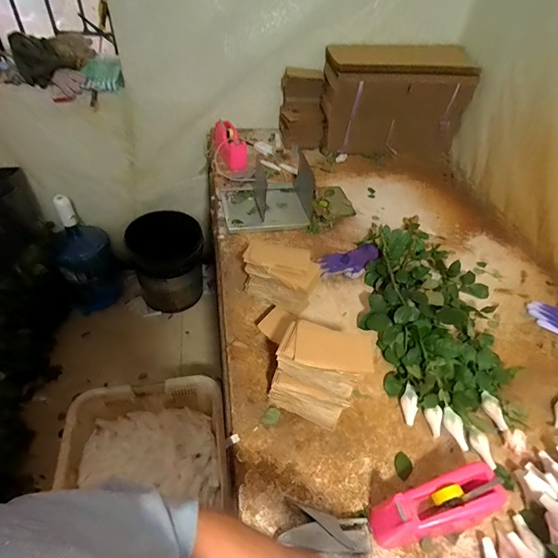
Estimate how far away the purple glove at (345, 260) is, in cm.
105.8
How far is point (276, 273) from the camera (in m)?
0.873
